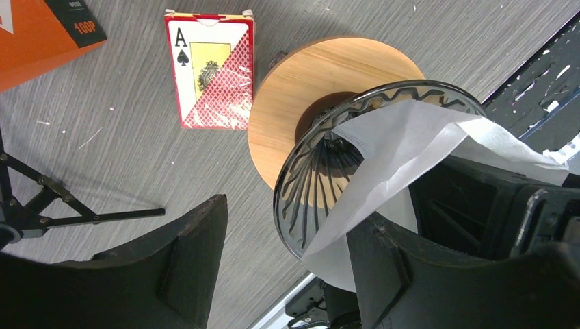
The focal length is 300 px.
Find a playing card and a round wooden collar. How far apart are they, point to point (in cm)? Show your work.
Playing card: at (210, 39), depth: about 22.5 cm
Round wooden collar: at (339, 66), depth: about 16.7 cm
Gap in the image plane: about 9.8 cm
Depth gap = 22.5 - 16.7 = 5.8 cm
Total distance = sqrt(gap in the image plane^2 + depth gap^2) = sqrt(9.8^2 + 5.8^2) = 11.4 cm
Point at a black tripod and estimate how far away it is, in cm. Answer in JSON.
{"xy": [22, 223], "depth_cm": 25.1}
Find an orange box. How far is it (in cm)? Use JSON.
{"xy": [51, 30], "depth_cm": 18.2}
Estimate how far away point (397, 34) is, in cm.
24.9
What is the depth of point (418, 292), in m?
0.065
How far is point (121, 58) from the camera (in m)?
0.248
